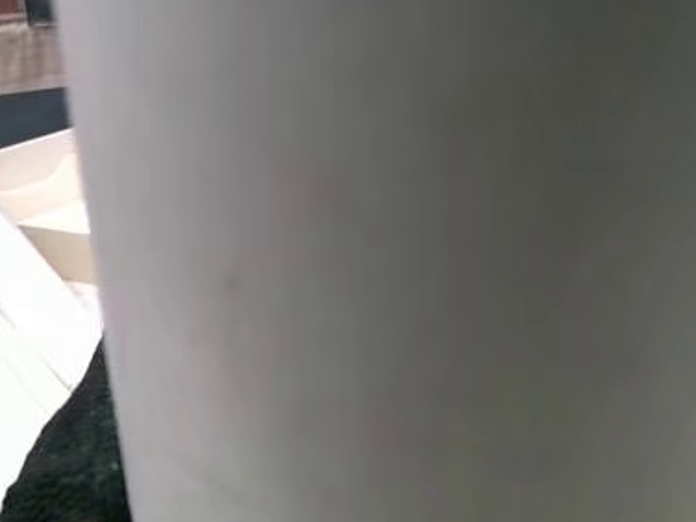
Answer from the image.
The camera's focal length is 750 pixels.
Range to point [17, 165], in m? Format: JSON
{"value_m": 0.432}

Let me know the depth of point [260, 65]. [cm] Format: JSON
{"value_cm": 4.7}

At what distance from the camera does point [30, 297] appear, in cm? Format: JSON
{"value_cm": 34.3}

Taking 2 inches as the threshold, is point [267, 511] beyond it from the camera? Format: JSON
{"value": true}

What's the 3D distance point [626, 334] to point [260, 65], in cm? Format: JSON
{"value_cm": 3.1}

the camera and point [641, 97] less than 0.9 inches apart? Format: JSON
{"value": false}

